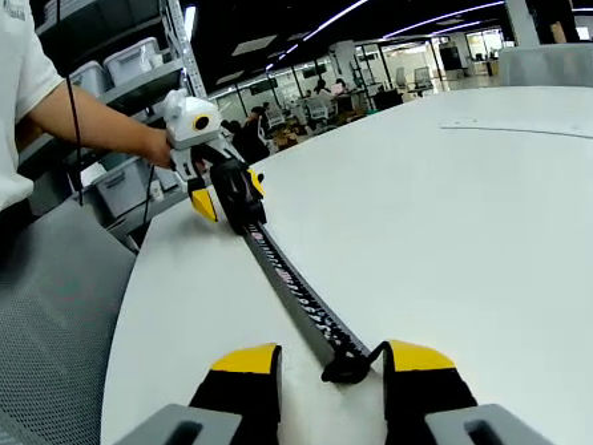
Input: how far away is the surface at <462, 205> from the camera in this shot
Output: 20.9 centimeters.
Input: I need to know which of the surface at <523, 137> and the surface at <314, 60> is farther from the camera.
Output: The surface at <314, 60>.
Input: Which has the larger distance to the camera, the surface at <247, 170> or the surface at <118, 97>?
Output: The surface at <118, 97>.
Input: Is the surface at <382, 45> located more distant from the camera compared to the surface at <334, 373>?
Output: Yes.
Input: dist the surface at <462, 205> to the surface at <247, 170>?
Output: 26.8 centimeters.
